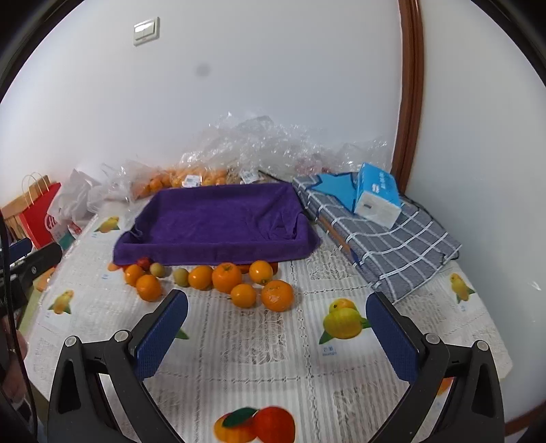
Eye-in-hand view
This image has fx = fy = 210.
Range to the red fruit @ (144, 261) (millimetres)? Roughly is fine.
298

How much distance lies between the red fruit @ (144, 261) and the tablecloth @ (259, 358), point to point (millimetres)? Roughly is fine.
240

Calculate the distance from the spot at (169, 282) to the blue tissue pack @ (377, 194). (Unit: millimetres) Roughly is fine.
391

